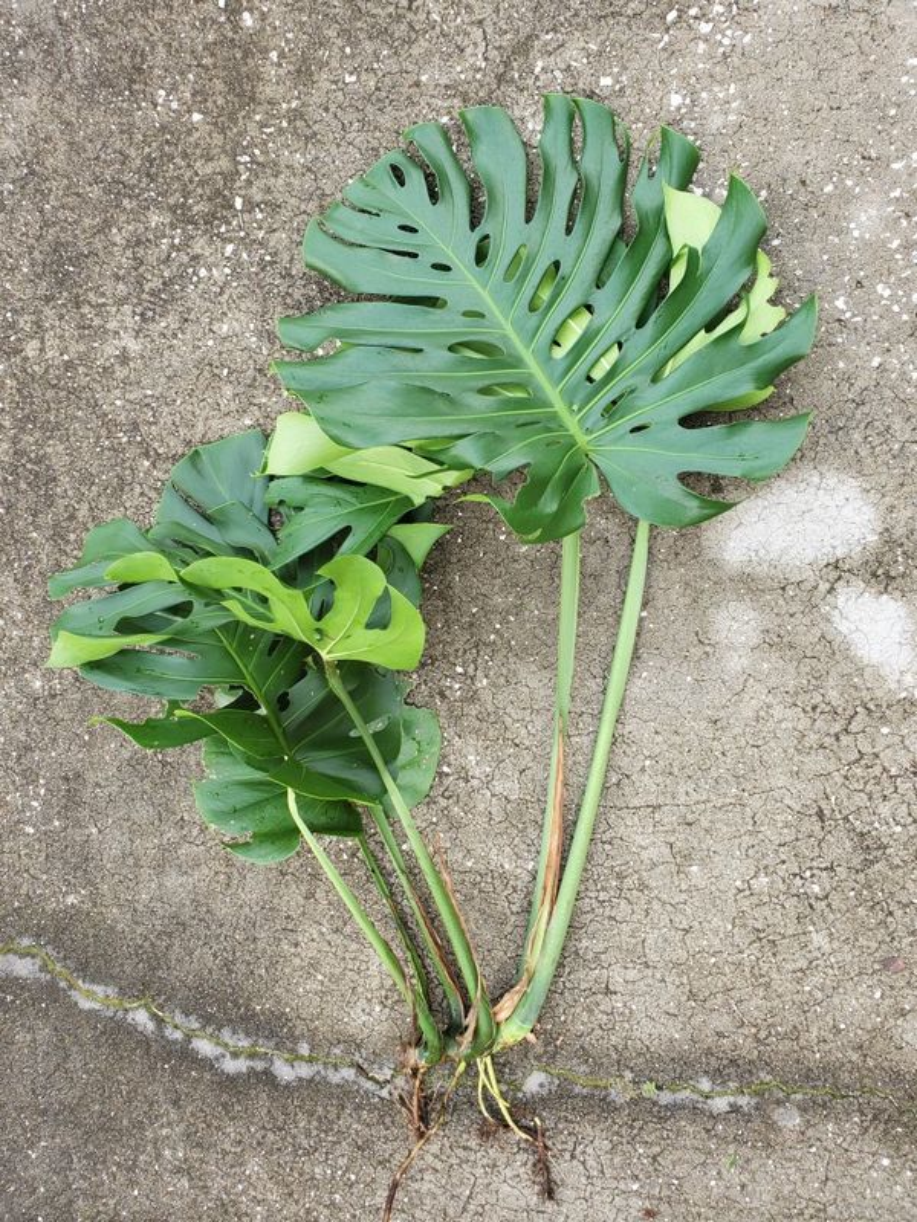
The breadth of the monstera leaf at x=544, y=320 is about 43 cm.
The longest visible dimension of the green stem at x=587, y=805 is 45 cm.
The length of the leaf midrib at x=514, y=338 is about 25 cm.
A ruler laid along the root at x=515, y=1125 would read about 14 cm.
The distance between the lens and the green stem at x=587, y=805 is 117 cm.
